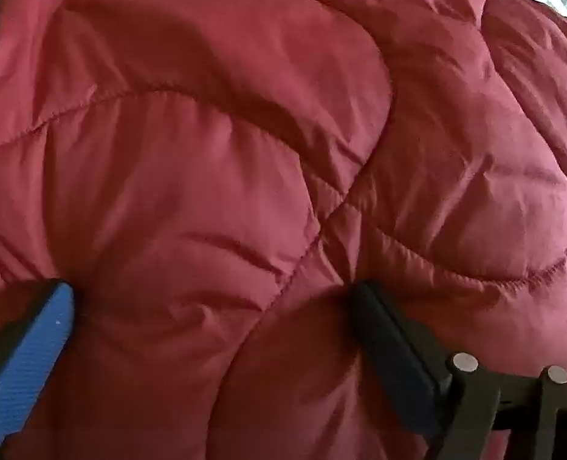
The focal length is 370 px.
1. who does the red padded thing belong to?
i can't tell who owns it from a photo.
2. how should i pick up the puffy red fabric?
pinch a fold of it gently and lift slowly so the fabric and seams don't tear.
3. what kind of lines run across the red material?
curved, stitched quilting seams
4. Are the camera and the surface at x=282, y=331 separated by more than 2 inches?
Yes
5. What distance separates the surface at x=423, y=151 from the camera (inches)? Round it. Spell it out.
Five inches
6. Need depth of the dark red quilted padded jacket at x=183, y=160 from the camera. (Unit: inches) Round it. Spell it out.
Four inches
